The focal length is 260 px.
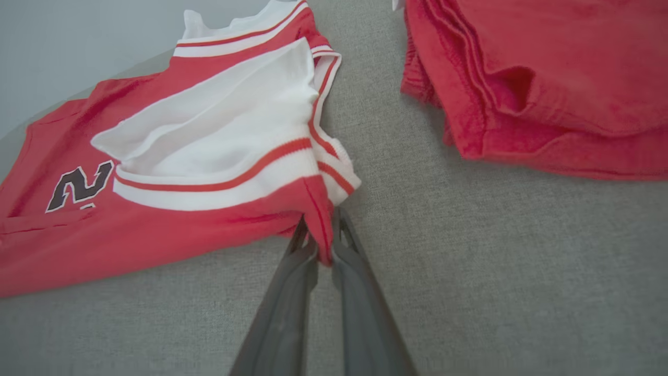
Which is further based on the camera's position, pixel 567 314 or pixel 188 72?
pixel 188 72

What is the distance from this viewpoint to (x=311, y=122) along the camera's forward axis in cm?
16.0

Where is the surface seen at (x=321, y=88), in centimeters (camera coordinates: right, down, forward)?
(-0.8, -7.0, 18.2)

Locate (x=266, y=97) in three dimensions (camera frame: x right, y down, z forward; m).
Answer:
(-0.045, -0.060, 0.173)

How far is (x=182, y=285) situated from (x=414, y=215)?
142 millimetres

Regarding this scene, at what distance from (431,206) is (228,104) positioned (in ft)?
0.468

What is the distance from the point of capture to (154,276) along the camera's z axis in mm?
161

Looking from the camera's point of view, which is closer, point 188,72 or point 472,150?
point 472,150

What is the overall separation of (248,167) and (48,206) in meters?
0.215

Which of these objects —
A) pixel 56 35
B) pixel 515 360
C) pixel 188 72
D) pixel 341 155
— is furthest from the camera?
pixel 56 35

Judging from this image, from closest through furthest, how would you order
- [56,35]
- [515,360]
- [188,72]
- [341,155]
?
[515,360] < [341,155] < [188,72] < [56,35]

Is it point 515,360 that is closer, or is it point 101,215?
point 515,360

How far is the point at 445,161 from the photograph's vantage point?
140mm

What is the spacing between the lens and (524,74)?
0.094 meters

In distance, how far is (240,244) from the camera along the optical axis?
145 mm

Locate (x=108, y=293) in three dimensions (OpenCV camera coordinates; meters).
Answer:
(-0.152, 0.072, 0.167)

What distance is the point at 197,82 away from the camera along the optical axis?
218mm

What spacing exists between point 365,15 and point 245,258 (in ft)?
0.724

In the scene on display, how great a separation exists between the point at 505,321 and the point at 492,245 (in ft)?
0.106

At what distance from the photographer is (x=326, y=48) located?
197mm

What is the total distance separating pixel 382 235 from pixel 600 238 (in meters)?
0.096

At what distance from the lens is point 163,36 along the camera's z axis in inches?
18.48

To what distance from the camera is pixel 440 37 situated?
0.126 meters
